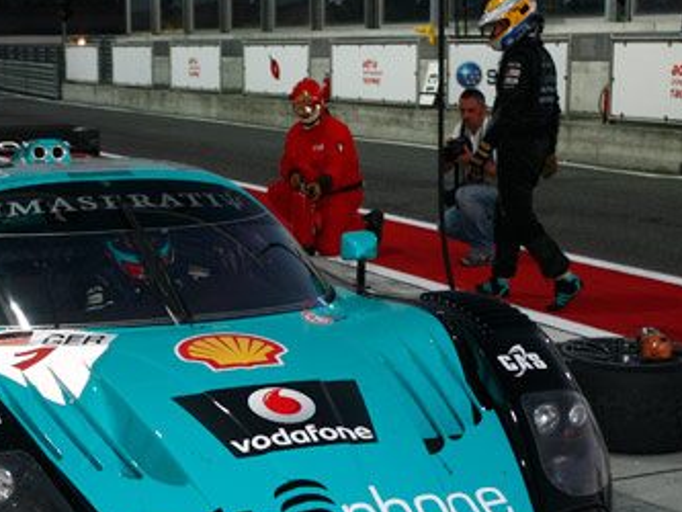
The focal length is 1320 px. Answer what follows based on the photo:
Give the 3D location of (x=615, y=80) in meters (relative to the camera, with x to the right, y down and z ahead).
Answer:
(3.56, -2.27, 17.68)

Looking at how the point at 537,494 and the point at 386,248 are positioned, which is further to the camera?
the point at 386,248

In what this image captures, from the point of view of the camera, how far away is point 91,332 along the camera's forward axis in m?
4.03

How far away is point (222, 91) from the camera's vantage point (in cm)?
2772

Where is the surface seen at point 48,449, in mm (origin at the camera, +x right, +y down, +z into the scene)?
(-743, 491, 3292)

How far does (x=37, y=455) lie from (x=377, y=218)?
148 inches

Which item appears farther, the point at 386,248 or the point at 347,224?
the point at 386,248

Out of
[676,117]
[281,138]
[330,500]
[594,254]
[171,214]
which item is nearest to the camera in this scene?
[330,500]

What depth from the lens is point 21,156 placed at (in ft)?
17.4

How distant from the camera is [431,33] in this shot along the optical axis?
2323 centimetres

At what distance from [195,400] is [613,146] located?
47.4 ft

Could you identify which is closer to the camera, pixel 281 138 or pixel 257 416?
pixel 257 416

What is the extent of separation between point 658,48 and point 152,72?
54.0 feet

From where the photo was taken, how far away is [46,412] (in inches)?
136

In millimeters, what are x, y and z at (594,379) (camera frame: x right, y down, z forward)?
(1007, 496, 5344)

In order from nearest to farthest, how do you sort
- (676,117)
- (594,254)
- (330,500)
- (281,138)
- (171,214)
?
(330,500) < (171,214) < (594,254) < (676,117) < (281,138)

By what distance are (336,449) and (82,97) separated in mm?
30717

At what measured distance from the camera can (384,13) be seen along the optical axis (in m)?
30.4

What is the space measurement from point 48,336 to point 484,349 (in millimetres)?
1329

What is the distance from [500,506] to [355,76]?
20076 millimetres

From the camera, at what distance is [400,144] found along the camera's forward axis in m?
20.6

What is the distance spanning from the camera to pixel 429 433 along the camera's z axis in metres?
3.60

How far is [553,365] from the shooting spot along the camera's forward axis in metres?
4.02
